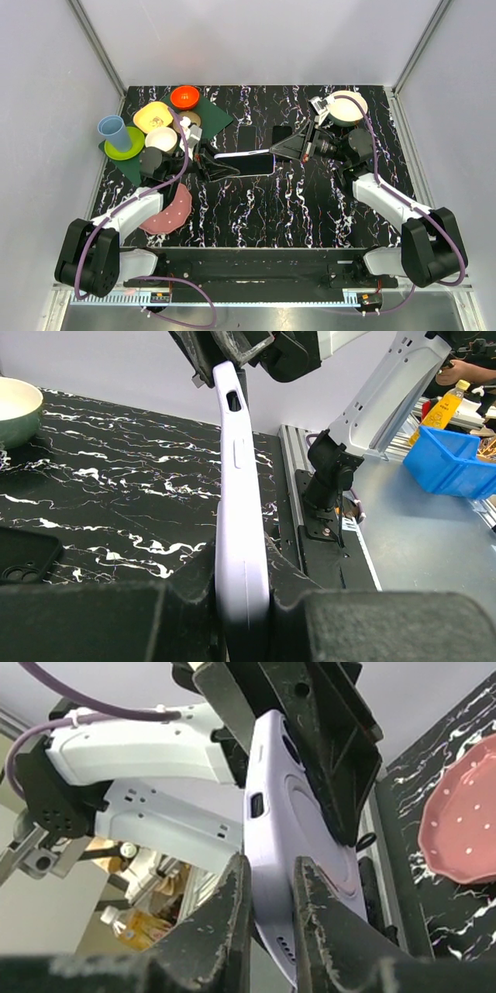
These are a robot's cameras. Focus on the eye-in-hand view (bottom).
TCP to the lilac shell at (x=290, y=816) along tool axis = 35 mm
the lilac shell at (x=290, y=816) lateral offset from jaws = 5 mm right
